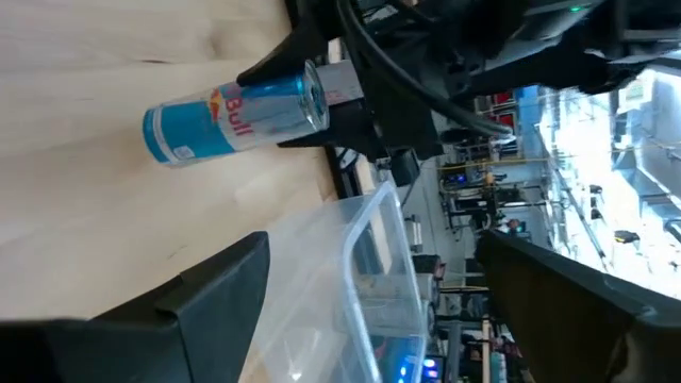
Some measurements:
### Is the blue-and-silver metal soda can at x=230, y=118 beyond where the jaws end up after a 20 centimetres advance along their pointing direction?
no

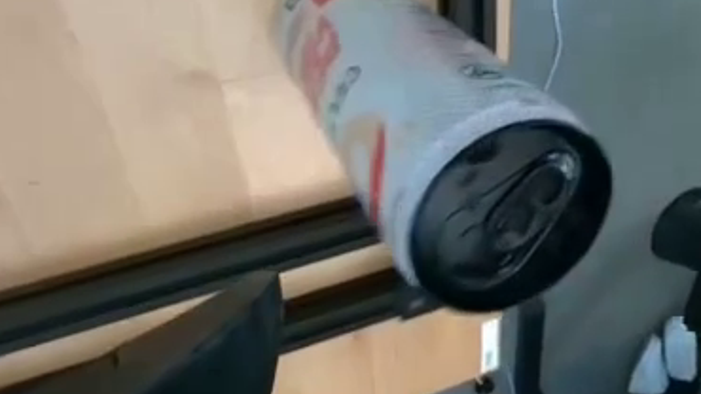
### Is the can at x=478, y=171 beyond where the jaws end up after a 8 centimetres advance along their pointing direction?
no

